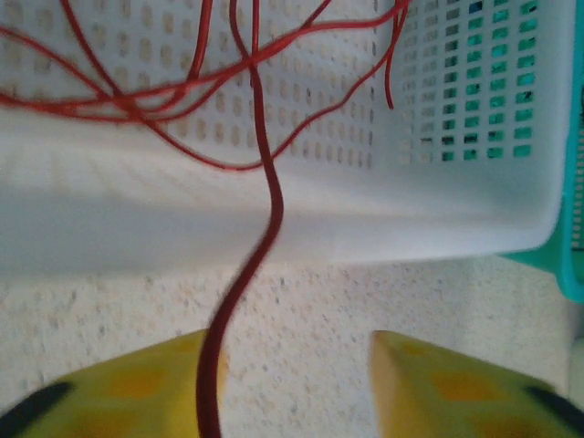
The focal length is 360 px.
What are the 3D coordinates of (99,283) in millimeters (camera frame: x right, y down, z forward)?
(-86, 29, 159)

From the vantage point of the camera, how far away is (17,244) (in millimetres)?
65

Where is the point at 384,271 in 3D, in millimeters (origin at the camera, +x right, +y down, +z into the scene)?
(71, 40, 271)

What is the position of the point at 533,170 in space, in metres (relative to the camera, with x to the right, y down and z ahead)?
(0.132, -0.026, 0.192)

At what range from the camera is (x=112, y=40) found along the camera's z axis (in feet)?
0.501

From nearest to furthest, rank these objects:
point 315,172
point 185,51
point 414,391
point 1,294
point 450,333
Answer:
point 414,391 → point 1,294 → point 185,51 → point 315,172 → point 450,333

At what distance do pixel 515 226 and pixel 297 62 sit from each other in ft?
0.488

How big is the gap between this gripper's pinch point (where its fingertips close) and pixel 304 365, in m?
0.148

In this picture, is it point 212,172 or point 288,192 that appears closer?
point 212,172

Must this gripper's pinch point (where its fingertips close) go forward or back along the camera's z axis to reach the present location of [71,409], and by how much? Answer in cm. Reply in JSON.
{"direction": "back", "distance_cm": 3.5}

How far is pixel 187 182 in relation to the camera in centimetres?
17.6

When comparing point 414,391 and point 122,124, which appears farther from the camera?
point 122,124

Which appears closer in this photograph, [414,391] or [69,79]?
[414,391]

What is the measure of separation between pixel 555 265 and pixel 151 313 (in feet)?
0.744

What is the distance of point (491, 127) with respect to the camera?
20.9 centimetres

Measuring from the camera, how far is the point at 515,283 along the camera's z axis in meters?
0.403

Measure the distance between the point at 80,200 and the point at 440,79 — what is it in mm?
233

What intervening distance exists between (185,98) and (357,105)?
0.388 ft

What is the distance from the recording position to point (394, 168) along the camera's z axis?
0.244 metres

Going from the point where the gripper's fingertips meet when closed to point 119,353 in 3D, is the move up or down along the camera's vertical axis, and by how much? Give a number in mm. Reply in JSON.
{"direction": "down", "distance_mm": 29}

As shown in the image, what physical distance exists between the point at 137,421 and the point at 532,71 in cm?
24.5

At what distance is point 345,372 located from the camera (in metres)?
0.249

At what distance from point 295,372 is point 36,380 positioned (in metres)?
0.137

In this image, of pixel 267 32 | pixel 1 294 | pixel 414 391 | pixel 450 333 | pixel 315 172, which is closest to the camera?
pixel 414 391

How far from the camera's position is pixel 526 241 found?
18.1 centimetres

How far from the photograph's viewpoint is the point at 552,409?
0.187 ft

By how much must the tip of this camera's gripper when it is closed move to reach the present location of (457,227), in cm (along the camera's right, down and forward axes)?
(6.4, -3.1, 4.7)
